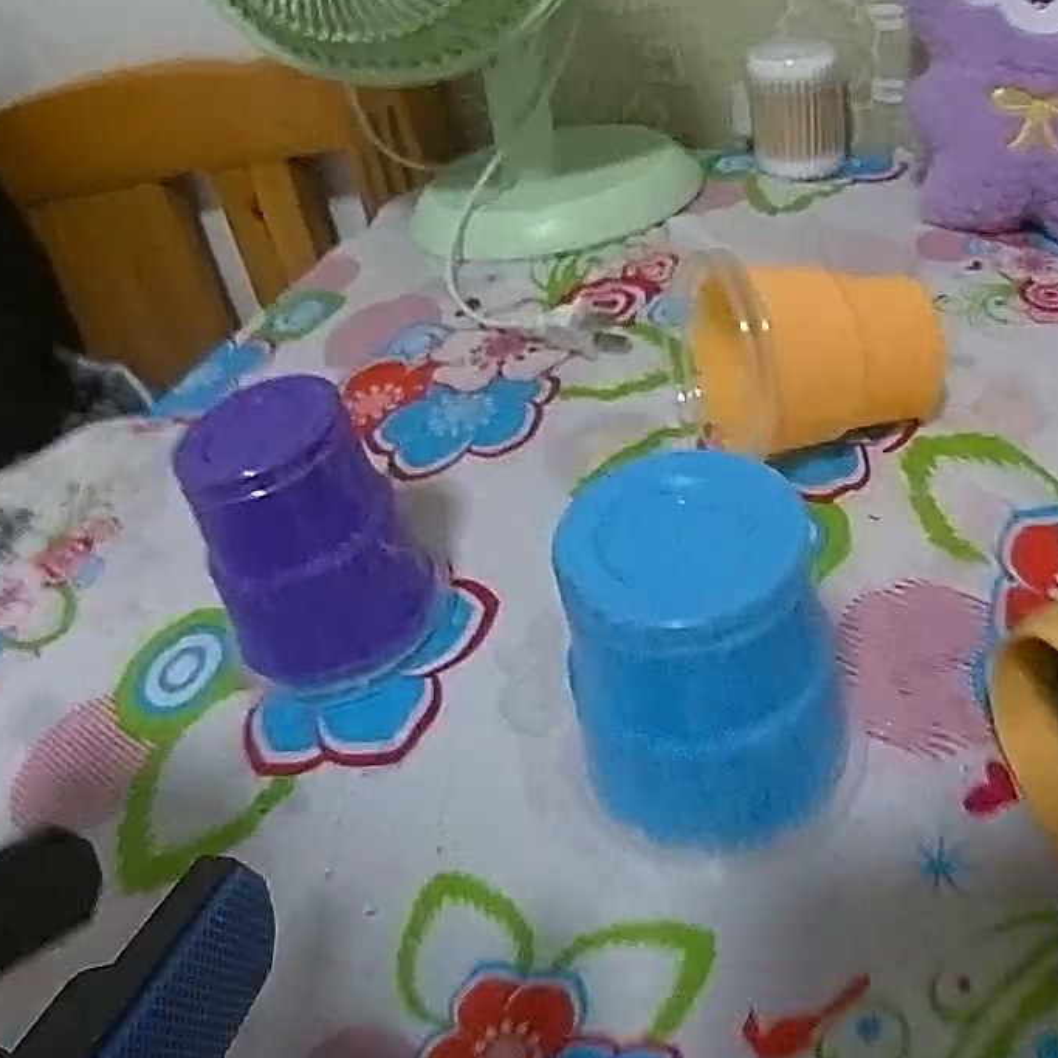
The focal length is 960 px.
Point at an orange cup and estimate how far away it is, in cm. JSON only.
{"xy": [796, 357], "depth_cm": 28.7}
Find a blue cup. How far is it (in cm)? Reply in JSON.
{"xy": [702, 643], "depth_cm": 18.1}
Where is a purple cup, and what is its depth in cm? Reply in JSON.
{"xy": [324, 580], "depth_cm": 25.9}
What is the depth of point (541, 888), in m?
0.229
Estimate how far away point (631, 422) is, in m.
0.362
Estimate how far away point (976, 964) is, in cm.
19.9
